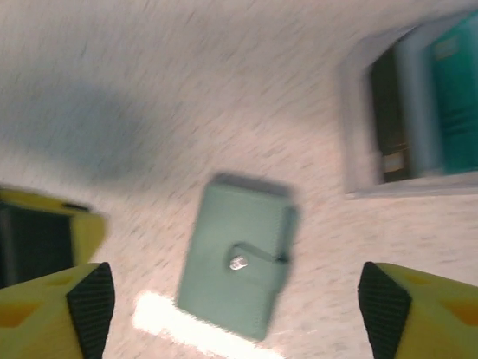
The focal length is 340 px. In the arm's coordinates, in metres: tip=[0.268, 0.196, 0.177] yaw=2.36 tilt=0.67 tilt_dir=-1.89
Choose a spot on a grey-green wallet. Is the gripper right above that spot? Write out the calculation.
Grey-green wallet: at (236, 267)
Where the gripper would land: (313, 226)
Error right in the image ≈ -0.057 m
Error up in the image ≈ -0.030 m
Image right, in the arm's axes = (cos(yaw), sin(yaw)) = (cos(2.36), sin(2.36)) = (-0.710, 0.704)
Image up, in the arm's axes = (-sin(yaw), cos(yaw)) = (-0.704, -0.710)
Move = error right × image right + error up × image up = -0.057 × (-0.710, 0.704) + (-0.030) × (-0.704, -0.710) = (0.062, -0.019) m
Target = tip + move = (0.268, 0.196) + (0.062, -0.019) = (0.330, 0.177) m
Length of the move = √(0.062² + (-0.019)²) = 0.065 m
Lined up (within 0.02 m)? 0.065 ≥ 0.02, so no
